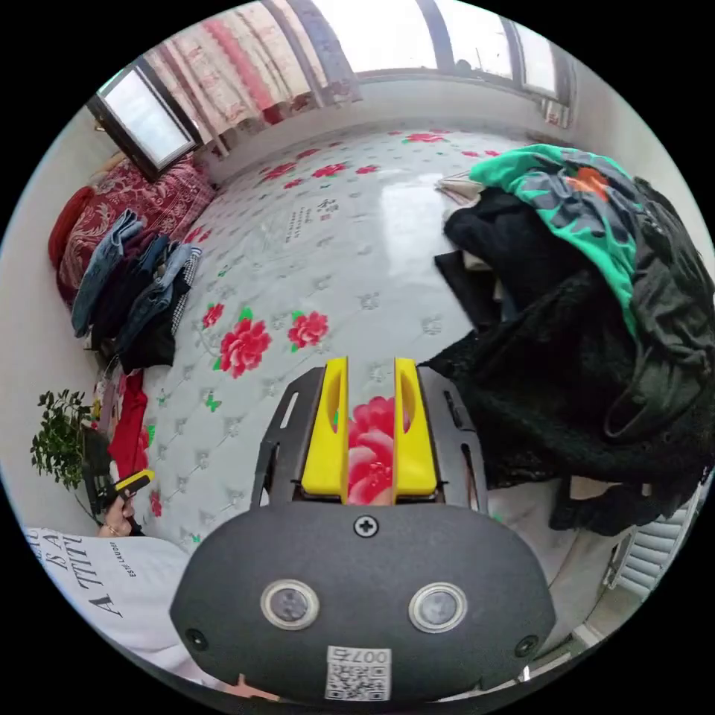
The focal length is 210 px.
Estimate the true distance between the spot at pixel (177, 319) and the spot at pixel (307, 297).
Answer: ~0.42 m
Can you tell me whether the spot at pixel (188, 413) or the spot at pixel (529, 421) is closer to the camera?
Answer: the spot at pixel (529, 421)
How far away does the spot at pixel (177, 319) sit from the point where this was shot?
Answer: ~0.45 m
